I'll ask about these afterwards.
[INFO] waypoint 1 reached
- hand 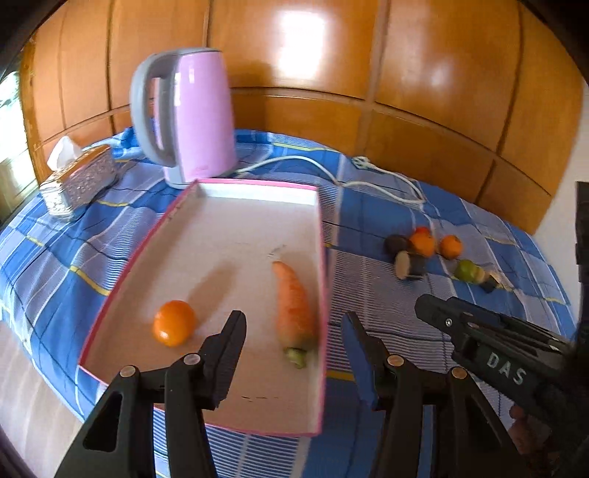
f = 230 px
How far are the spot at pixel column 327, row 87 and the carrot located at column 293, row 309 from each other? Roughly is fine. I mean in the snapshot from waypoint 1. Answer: 47 centimeters.
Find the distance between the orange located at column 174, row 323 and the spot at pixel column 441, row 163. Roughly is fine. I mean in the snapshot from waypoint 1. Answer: 62 centimeters.
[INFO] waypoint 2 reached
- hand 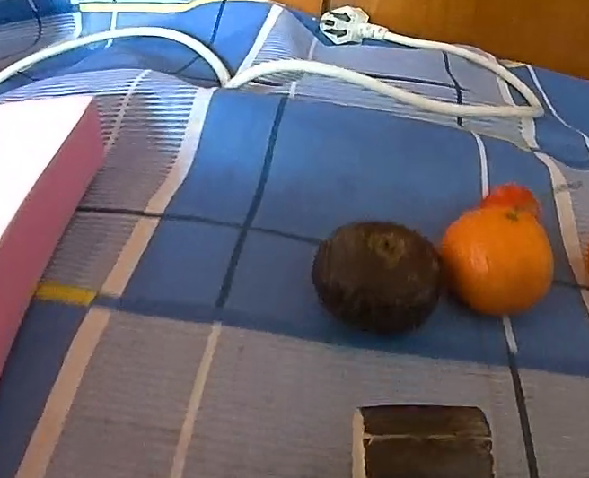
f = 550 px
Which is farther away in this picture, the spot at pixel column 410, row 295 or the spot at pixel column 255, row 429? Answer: The spot at pixel column 410, row 295.
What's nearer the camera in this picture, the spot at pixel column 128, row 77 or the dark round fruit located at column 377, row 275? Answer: The dark round fruit located at column 377, row 275.
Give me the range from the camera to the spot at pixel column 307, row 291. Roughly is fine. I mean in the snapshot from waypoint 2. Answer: 18 centimeters.
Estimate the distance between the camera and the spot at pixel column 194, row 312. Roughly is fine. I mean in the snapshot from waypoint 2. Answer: 17 centimeters.
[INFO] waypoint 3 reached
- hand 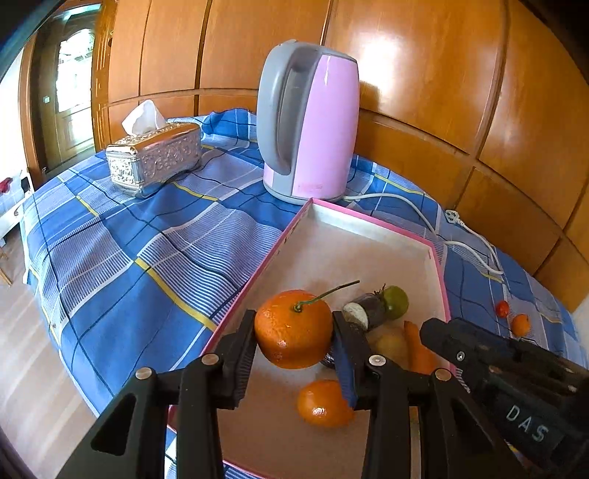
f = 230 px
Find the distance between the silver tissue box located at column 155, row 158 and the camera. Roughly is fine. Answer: 30 centimeters.
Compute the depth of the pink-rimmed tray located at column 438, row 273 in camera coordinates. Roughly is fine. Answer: 23 centimeters.
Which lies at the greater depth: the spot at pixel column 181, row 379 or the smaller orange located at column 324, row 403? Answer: The smaller orange located at column 324, row 403.
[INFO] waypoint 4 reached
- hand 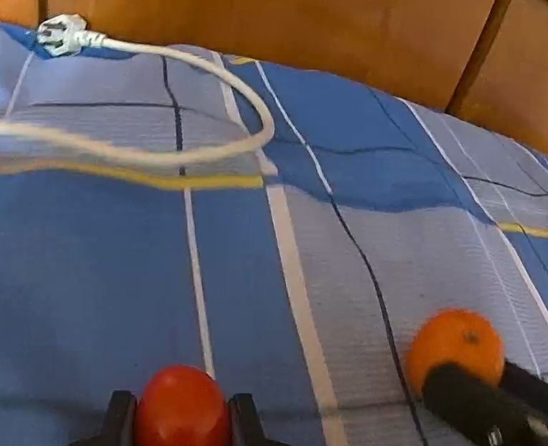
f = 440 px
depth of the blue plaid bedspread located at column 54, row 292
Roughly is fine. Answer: 13 centimeters.
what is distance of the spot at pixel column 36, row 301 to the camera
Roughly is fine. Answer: 12 centimeters.
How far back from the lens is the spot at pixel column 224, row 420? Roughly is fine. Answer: 11 centimeters.
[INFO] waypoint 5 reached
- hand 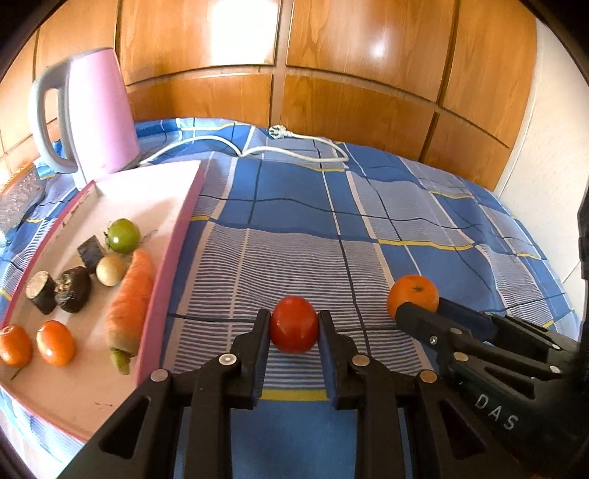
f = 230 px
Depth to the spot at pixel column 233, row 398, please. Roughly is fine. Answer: 6 centimeters.
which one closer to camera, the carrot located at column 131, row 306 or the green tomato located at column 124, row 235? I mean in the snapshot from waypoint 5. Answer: The carrot.
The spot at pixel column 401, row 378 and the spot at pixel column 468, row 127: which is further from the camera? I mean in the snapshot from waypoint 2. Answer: The spot at pixel column 468, row 127.
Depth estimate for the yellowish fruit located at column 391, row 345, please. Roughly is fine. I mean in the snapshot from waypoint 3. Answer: 16 centimeters.
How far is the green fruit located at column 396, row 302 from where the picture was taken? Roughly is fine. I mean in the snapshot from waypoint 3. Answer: 19 centimeters.
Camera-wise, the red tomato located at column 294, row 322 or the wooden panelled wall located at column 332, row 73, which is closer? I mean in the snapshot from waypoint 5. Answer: The red tomato.
